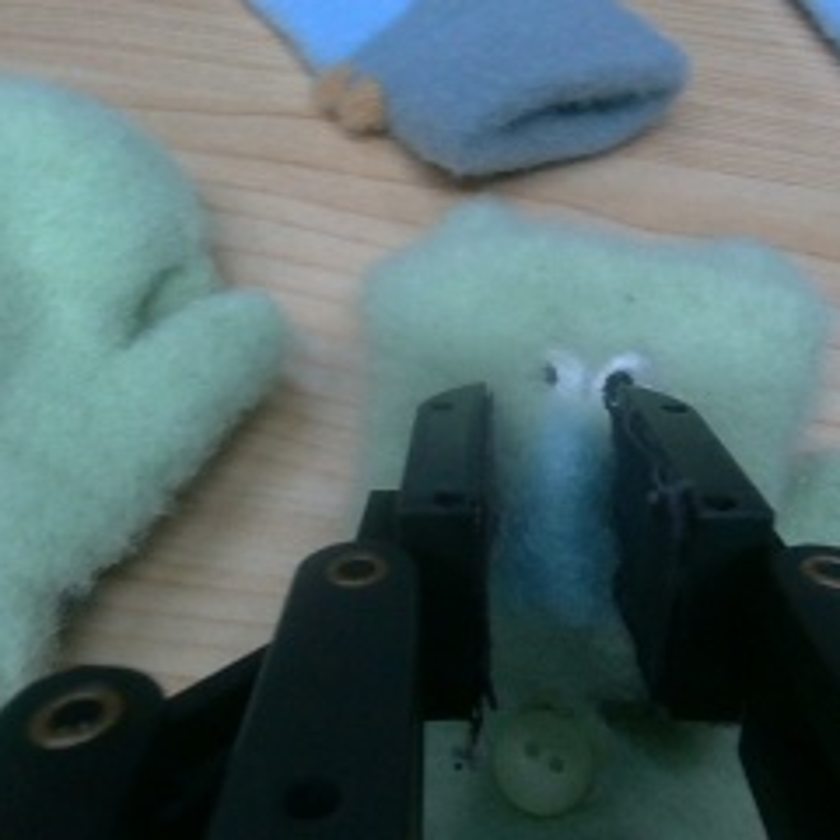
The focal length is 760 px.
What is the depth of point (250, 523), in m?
0.12
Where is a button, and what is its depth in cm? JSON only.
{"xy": [544, 754], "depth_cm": 8.0}
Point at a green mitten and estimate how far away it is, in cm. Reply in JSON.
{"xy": [5, 362], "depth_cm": 10.7}
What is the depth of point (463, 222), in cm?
10.5
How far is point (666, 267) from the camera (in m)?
0.09
